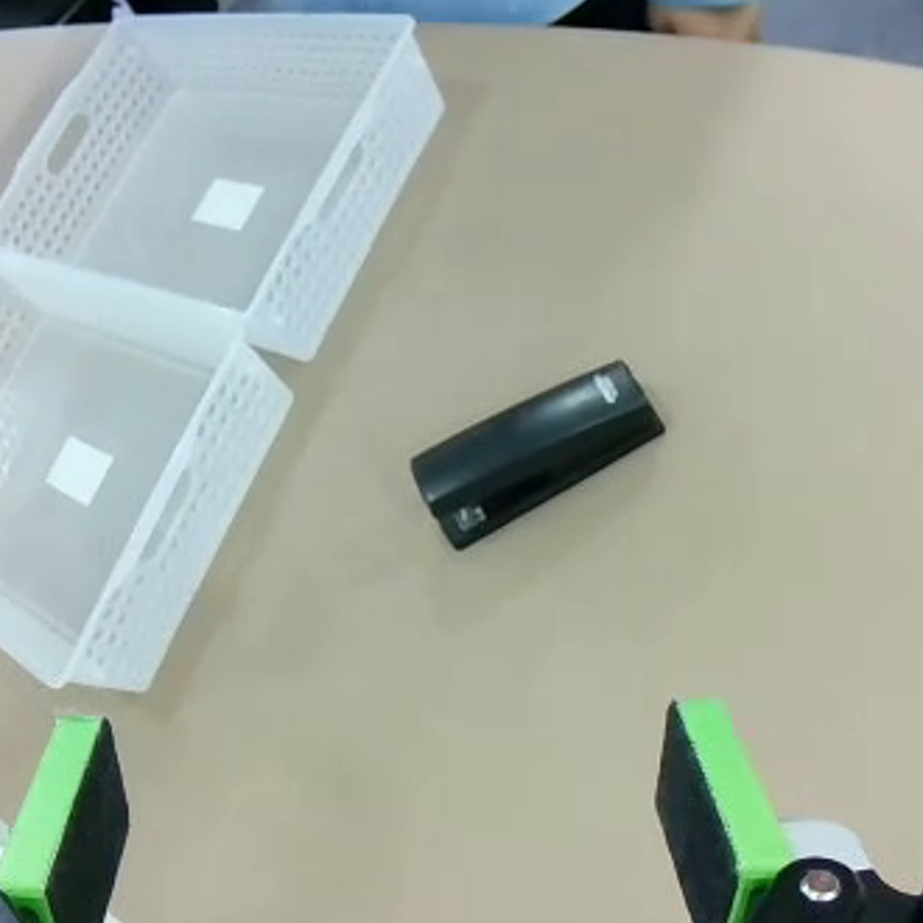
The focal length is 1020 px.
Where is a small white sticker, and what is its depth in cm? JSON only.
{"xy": [227, 202], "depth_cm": 68.2}
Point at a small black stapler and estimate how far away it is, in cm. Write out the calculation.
Location: (490, 474)
Endpoints: (429, 508), (638, 389)
Size in the image = √((638 - 429)² + (508 - 389)²) = 241 px
True size ≈ 11.0 cm
Depth = focal length · true size / size in the image = 1020 · 11.0 / 241 = 46.6 cm
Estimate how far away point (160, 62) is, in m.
0.741
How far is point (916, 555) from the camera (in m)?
0.394
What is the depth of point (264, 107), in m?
0.704
